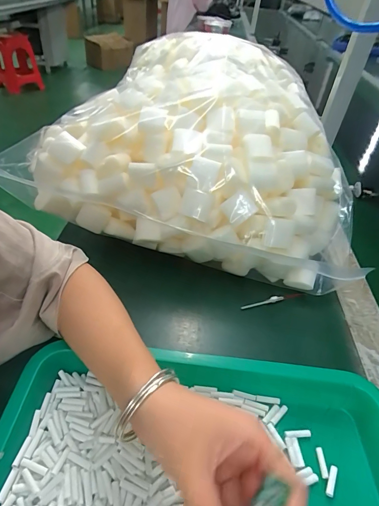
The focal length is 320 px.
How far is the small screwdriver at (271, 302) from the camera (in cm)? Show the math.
Edges: (241, 306), (302, 294)
Real span parallel to the image plane ≈ 7.8 cm
Apparent span = √((302 - 241)² + (306 - 294)²) = 62 px
Depth = focal length · real span / apparent span = 320 · 7.8 / 62 = 40.3 cm
